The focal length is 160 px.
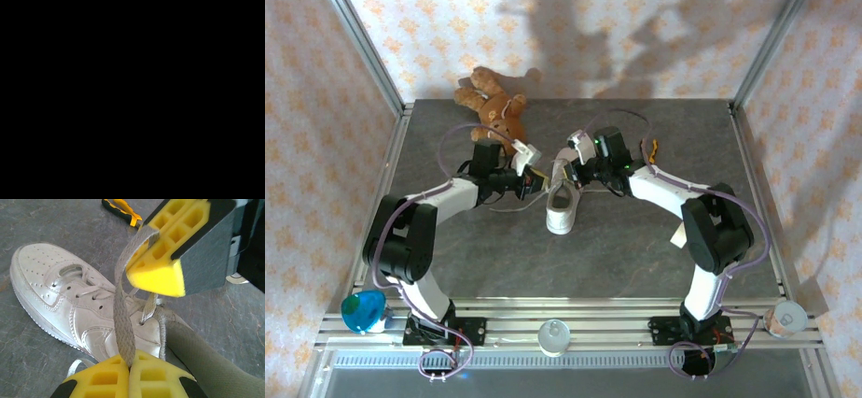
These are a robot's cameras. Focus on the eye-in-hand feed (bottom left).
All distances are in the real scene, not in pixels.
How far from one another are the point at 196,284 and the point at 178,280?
0.055ft

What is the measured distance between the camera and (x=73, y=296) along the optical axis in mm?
148

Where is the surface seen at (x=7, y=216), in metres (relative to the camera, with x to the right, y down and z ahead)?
(-0.199, -0.134, 0.262)

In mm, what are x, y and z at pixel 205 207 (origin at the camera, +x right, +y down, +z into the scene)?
(40, -49, 86)

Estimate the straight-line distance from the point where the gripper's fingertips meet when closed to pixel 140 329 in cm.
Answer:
2.7

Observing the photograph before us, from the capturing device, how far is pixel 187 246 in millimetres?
84

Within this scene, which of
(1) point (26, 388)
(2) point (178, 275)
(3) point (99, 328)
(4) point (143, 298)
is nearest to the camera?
(2) point (178, 275)

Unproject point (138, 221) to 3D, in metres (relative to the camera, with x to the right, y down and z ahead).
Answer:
(0.017, -0.174, 0.365)

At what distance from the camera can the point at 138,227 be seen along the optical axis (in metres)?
0.369

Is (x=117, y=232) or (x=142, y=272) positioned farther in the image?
(x=117, y=232)

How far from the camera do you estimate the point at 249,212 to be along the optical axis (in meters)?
0.087

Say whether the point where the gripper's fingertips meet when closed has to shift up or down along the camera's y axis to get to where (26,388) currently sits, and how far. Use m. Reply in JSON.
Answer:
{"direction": "down", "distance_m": 0.053}

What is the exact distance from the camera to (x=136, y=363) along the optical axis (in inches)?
2.93

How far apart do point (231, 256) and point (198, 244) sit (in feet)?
0.126

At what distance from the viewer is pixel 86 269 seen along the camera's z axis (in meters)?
0.172

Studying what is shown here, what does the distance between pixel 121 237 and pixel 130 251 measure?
0.260m

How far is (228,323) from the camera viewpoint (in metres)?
0.310

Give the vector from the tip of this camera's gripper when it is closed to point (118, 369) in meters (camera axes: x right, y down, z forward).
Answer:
(-0.007, -0.004, -0.023)

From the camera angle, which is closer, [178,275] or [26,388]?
[178,275]

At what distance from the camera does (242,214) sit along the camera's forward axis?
3.43 inches

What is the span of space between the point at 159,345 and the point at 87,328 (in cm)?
6.2

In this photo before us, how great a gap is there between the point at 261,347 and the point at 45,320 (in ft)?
1.217

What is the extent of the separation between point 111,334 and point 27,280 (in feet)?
0.342

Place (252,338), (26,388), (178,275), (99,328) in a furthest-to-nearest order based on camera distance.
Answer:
(252,338) > (26,388) > (99,328) > (178,275)

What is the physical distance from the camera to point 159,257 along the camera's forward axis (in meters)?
0.104

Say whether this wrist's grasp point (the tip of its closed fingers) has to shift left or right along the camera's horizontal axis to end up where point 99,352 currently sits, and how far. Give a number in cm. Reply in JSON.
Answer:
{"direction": "left", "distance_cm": 2.7}

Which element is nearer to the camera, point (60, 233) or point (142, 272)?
point (142, 272)
